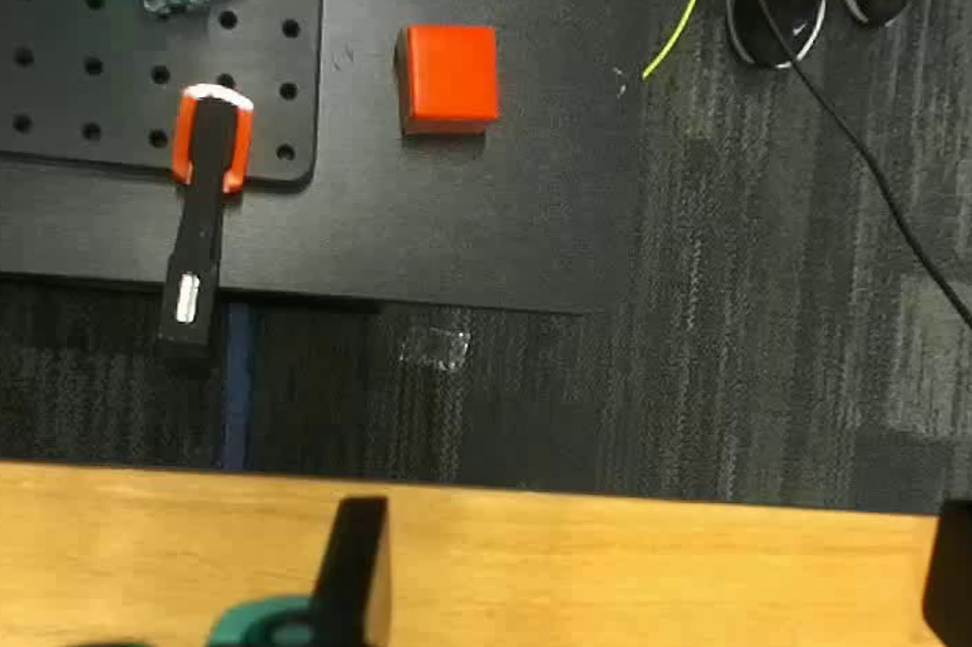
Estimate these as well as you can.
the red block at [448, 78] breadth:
43 mm
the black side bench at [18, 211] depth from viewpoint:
410 mm
